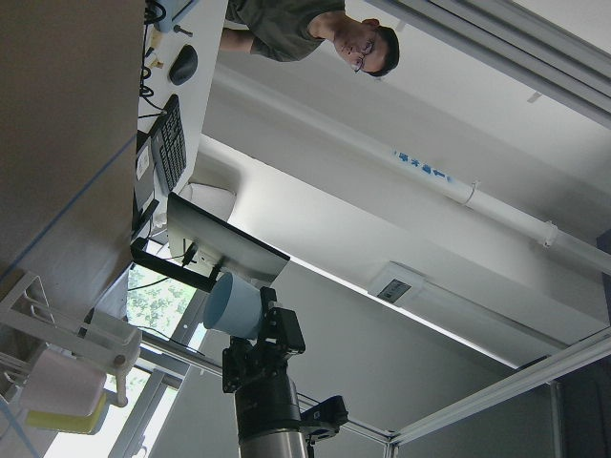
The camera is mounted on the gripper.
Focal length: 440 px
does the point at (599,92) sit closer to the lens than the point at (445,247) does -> Yes.
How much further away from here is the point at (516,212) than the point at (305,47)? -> ~2.6 ft.
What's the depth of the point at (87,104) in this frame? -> ~1.8 ft.
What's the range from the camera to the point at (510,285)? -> ~8.4 ft.
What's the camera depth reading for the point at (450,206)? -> ~8.6 ft.
